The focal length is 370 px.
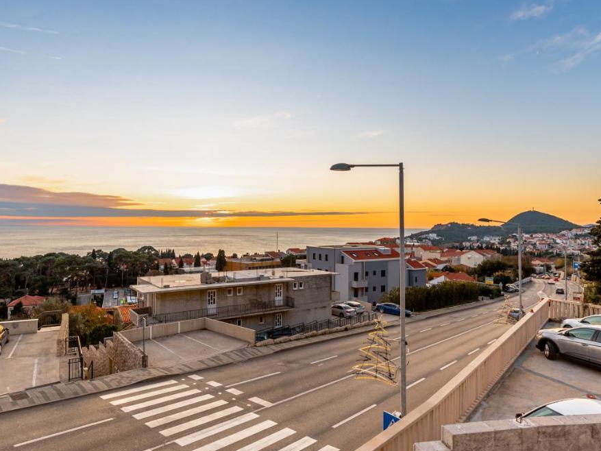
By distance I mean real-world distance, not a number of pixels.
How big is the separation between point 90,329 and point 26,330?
10684 mm

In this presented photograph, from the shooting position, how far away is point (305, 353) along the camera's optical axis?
68.3 feet

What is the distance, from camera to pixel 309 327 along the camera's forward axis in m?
30.0

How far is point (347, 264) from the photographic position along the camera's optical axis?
5537 cm

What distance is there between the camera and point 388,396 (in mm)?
14279

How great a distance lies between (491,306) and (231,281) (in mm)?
37773

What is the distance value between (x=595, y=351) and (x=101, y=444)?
557 inches

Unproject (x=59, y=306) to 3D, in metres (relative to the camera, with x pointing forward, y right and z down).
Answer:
(46.62, -31.63, 10.78)

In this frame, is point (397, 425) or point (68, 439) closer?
point (397, 425)

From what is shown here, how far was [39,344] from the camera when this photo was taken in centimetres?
2104

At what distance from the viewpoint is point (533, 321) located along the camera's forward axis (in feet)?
47.6

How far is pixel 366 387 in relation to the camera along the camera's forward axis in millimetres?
15272

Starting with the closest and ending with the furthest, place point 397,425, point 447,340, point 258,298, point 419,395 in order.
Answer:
point 397,425 → point 419,395 → point 447,340 → point 258,298

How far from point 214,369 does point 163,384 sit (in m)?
2.84

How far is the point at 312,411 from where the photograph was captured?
1264 centimetres

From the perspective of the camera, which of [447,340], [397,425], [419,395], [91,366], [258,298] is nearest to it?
[397,425]

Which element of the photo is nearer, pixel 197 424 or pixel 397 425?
pixel 397 425

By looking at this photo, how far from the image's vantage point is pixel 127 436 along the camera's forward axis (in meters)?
10.3

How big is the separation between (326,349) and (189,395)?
9.83m

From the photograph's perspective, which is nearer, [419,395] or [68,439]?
[68,439]

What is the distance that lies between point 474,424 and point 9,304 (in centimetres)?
7974

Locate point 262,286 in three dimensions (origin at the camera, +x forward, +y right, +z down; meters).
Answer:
(33.66, -3.55, 5.60)

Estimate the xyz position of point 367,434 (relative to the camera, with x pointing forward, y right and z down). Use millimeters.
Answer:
(10980, 1885, 6085)
